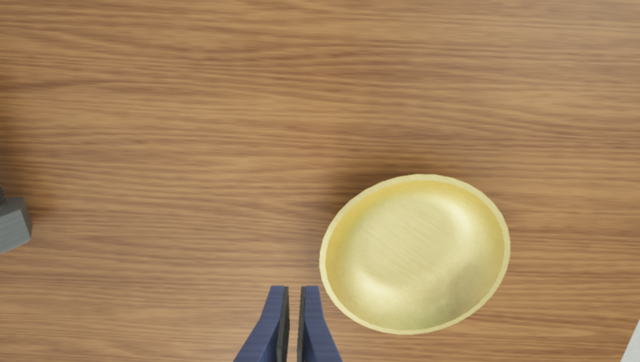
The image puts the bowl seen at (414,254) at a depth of 234 mm.
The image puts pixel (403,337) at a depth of 264 mm.
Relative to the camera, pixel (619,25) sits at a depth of 189 mm.
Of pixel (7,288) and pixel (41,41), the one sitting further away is pixel (7,288).
